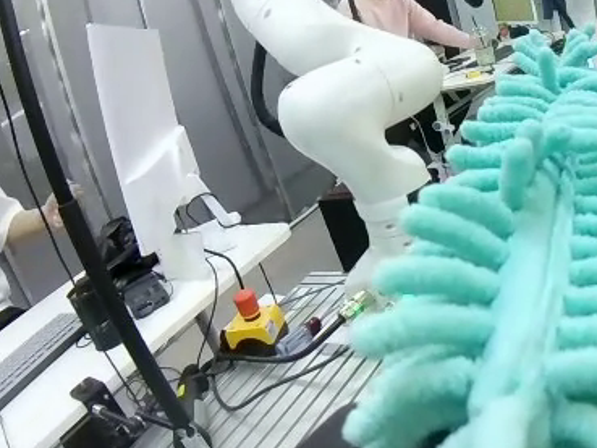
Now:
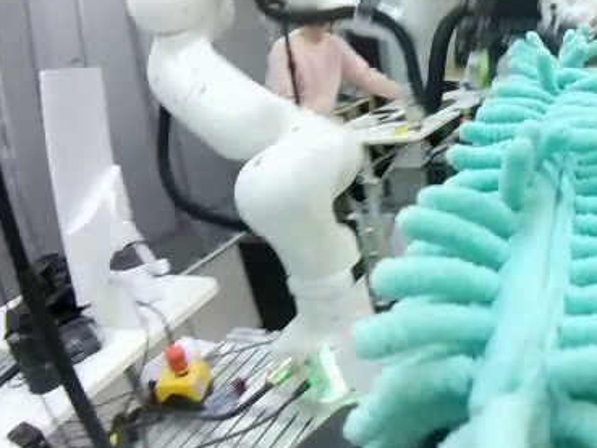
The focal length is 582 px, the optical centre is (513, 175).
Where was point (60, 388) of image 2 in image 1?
[121, 345]
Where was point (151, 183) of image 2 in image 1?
[229, 158]
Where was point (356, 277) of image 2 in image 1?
hidden
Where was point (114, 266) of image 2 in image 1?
[180, 218]
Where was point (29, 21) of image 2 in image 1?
[88, 11]
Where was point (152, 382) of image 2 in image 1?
[224, 330]
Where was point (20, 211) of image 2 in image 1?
[95, 195]
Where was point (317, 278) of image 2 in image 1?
[387, 201]
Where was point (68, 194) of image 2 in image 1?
[127, 144]
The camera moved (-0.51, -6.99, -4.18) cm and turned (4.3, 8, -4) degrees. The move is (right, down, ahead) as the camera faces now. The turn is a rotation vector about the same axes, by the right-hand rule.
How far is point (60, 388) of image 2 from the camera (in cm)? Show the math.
In image 1: (121, 345)
Lens distortion: too large to triangulate
Depth by eye: about 66.5 cm
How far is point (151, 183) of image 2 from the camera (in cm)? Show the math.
In image 1: (229, 158)
Lens distortion: too large to triangulate
Depth by eye: about 328.9 cm
